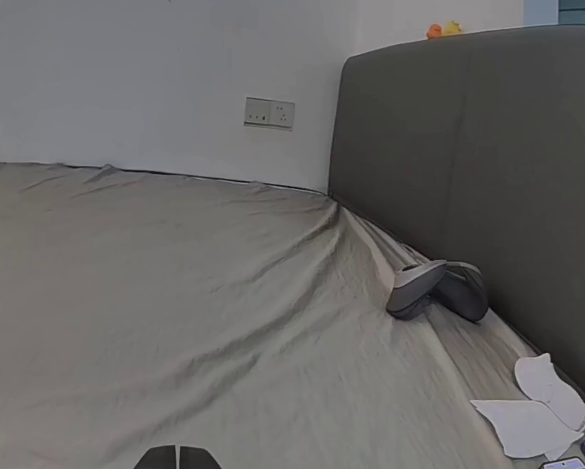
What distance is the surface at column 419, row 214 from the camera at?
Its depth is about 90.6 cm.
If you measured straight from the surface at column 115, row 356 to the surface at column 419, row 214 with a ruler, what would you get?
Roughly 73.2 cm in a straight line.
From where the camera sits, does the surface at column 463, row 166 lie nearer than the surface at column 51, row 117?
Yes
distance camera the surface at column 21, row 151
The depth is 120.0 cm.
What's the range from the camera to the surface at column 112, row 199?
About 94.2 cm from the camera.
